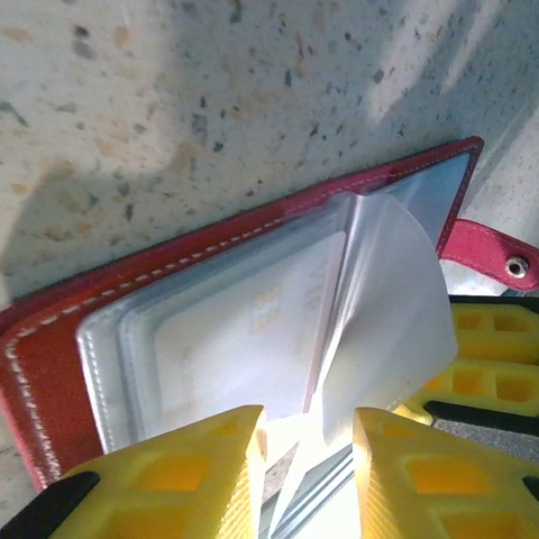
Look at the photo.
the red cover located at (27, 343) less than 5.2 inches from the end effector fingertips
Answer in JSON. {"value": true}
